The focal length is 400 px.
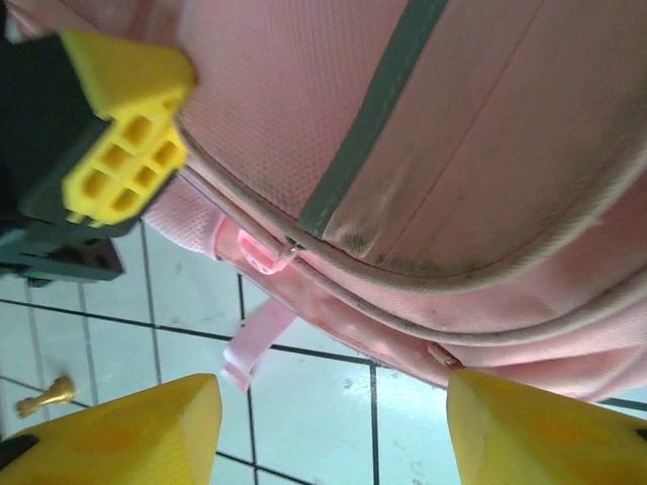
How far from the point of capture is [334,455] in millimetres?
268

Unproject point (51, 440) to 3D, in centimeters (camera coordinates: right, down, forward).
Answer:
(-4.4, 3.1, 6.4)

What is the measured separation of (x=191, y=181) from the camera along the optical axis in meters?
0.199

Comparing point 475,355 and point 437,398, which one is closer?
point 475,355

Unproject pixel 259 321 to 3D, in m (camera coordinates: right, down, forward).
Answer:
(-0.044, 0.052, 0.277)

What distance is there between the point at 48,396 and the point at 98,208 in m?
0.366

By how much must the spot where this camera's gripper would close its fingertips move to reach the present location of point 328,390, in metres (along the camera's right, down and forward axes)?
(0.001, 0.061, 0.170)

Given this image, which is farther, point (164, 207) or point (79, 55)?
point (164, 207)

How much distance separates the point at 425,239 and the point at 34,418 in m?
0.550

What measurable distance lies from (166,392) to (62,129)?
9.0 centimetres

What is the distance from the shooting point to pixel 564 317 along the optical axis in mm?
107

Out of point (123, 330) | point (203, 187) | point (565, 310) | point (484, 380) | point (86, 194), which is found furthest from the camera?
point (123, 330)

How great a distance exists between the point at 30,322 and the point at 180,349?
0.776 ft

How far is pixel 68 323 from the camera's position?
15.86 inches

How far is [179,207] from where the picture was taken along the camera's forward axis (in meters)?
0.237

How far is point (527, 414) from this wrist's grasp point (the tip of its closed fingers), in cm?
4.2

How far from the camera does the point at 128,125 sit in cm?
12.9

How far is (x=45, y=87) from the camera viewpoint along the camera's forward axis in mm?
123

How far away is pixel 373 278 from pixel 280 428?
21.6cm

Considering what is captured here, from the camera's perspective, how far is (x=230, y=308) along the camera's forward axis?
0.965 ft

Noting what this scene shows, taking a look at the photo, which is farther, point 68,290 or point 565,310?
point 68,290

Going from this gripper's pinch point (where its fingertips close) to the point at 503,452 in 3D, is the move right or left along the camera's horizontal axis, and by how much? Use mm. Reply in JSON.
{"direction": "right", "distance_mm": 27}

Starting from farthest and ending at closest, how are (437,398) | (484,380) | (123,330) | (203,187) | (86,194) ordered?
(123,330), (437,398), (203,187), (86,194), (484,380)

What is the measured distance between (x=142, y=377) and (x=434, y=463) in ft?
0.853

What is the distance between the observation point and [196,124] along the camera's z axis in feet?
0.469

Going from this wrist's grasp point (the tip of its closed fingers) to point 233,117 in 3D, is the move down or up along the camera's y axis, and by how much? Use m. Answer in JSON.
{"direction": "up", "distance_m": 0.079}

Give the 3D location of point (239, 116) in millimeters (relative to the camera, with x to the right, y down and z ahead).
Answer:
(-29, -44, 135)
